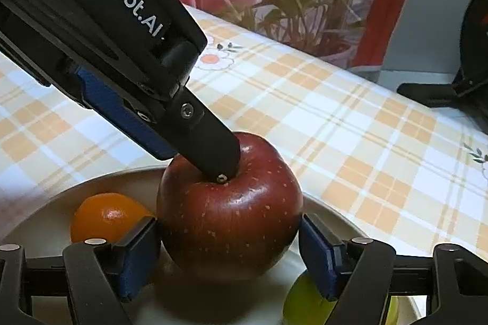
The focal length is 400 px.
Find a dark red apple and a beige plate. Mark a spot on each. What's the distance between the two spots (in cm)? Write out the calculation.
Dark red apple: at (228, 231), depth ≈ 12.0 cm
Beige plate: at (175, 303), depth ≈ 16.4 cm
Offset across the image ≈ 5.2 cm
Depth offset = 16.4 - 12.0 = 4.4 cm
Total distance = √(offset across the image² + depth offset²) = √(5.2² + 4.4²) = 6.8 cm
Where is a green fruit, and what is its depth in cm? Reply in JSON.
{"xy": [307, 310], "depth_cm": 12.2}
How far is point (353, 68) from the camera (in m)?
0.94
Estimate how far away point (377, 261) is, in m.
0.08
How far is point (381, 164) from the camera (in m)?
0.26
